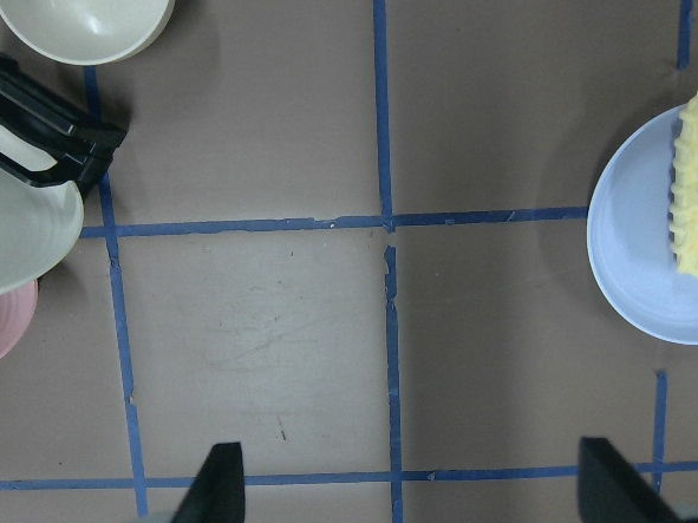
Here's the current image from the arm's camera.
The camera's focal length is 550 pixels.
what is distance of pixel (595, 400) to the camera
Close to 490 mm.
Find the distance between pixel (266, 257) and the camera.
Roughly 479 mm from the viewpoint.
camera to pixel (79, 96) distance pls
Roughly 460 mm from the viewpoint.
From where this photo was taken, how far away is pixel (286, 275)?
481 mm from the camera.
